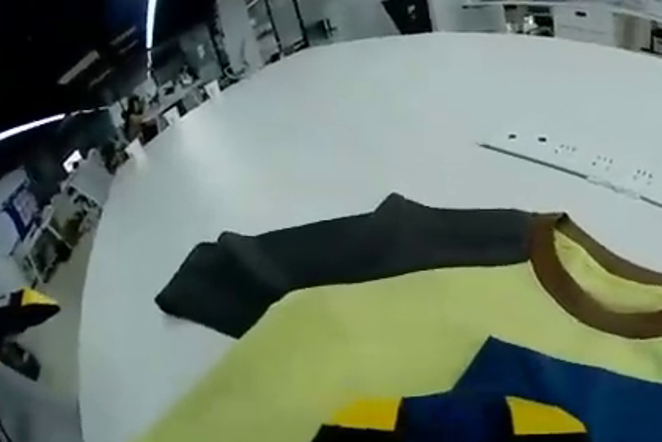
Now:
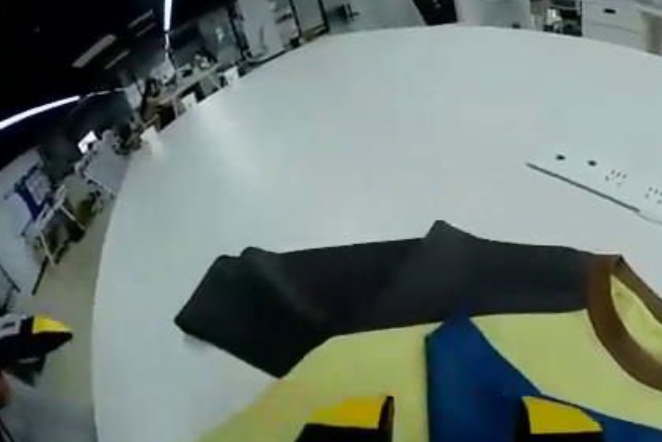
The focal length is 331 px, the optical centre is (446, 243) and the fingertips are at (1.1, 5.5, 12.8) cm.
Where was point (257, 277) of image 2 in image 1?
[231, 258]
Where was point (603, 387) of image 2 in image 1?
[550, 331]
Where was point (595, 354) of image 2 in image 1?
[540, 301]
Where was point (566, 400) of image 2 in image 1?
[513, 346]
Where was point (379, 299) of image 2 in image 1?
[336, 264]
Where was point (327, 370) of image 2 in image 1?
[284, 325]
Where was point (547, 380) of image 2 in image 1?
[493, 327]
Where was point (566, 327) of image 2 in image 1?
[511, 278]
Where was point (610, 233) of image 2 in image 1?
[557, 196]
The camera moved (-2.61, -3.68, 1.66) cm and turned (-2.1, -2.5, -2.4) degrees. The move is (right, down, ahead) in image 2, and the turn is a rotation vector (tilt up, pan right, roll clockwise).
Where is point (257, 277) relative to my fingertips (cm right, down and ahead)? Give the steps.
Same point in image 1: (231, 258)
Lens distortion: too large to triangulate
Depth by eye ≈ 25.8 cm
Right of the camera ≈ -16.8 cm
Down from the camera ≈ 3.0 cm
Offset = (right, down, depth) − fingertips = (-16.8, 3.0, 25.8) − (1.1, 5.5, 12.8) = (-17.9, -2.5, 13.0) cm
Between the fingers? no
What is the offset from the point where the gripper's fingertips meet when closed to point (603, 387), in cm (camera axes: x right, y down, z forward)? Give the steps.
Same point in image 1: (550, 331)
Lens distortion: too large to triangulate
Depth by eye ≈ 16.4 cm
Right of the camera ≈ 9.1 cm
Down from the camera ≈ 8.4 cm
Offset = (right, down, depth) − fingertips = (9.1, 8.4, 16.4) − (1.1, 5.5, 12.8) = (8.0, 2.9, 3.6) cm
Between the fingers? no
